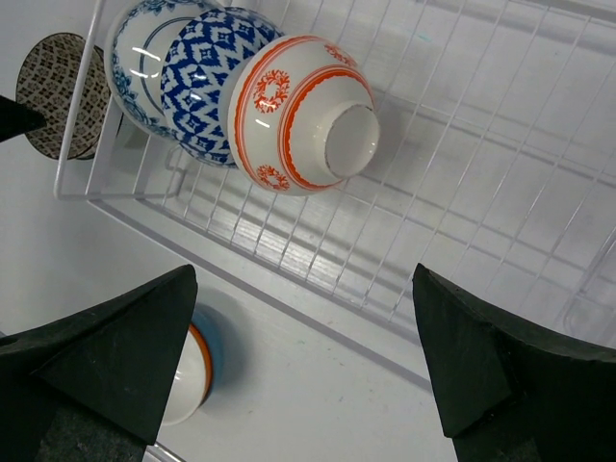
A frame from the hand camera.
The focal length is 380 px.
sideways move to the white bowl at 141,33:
left by 11 cm
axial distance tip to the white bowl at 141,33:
18 cm
